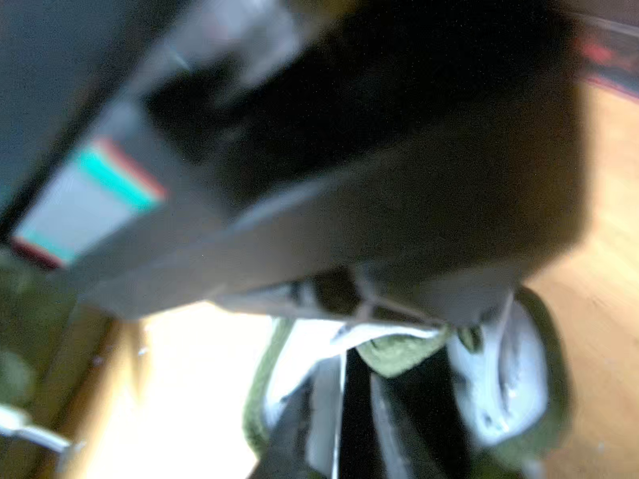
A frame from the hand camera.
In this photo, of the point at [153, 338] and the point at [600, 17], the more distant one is the point at [600, 17].
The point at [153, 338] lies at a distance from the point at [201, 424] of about 67 millimeters.
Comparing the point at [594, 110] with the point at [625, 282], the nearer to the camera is the point at [625, 282].
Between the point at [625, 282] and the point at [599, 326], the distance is 41 millimeters.
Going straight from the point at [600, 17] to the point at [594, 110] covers 106 millimeters.
